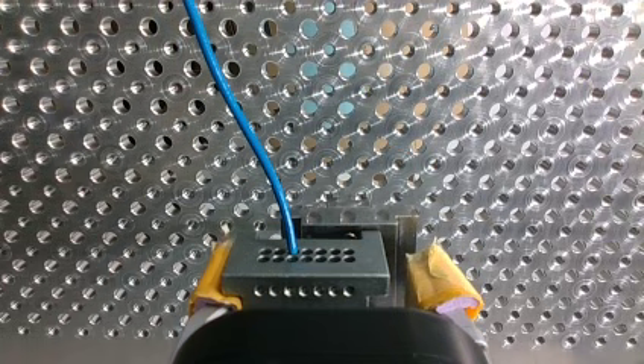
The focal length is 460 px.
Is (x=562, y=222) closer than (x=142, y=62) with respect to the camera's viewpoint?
No

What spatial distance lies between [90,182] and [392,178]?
0.173 meters

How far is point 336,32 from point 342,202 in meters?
0.094

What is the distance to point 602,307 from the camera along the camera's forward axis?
11.42 inches

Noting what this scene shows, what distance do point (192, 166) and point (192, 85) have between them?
0.045 m

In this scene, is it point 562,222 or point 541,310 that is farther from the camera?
point 541,310

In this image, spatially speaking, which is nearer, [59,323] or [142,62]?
[142,62]

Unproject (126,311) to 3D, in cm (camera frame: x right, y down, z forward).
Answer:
(-12.8, 7.6, 29.8)

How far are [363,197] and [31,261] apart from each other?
0.209 meters

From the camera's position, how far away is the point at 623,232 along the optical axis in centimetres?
27.0

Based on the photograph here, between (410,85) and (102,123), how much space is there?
168mm

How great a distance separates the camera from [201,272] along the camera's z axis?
28.6 cm

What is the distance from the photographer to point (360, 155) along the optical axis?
0.254m

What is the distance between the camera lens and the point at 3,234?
0.912ft

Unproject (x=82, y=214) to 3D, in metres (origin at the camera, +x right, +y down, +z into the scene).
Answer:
(-0.143, 0.012, 0.272)

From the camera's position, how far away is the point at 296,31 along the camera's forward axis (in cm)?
23.1

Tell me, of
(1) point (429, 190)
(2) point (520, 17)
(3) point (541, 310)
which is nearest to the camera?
(2) point (520, 17)

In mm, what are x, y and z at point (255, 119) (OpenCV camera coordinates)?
(-37, -41, 248)

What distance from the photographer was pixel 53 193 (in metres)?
0.268

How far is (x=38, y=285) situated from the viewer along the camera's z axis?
0.291 m

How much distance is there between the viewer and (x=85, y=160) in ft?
0.849

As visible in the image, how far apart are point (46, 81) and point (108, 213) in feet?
0.259

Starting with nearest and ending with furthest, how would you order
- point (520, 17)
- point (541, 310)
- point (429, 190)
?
point (520, 17)
point (429, 190)
point (541, 310)
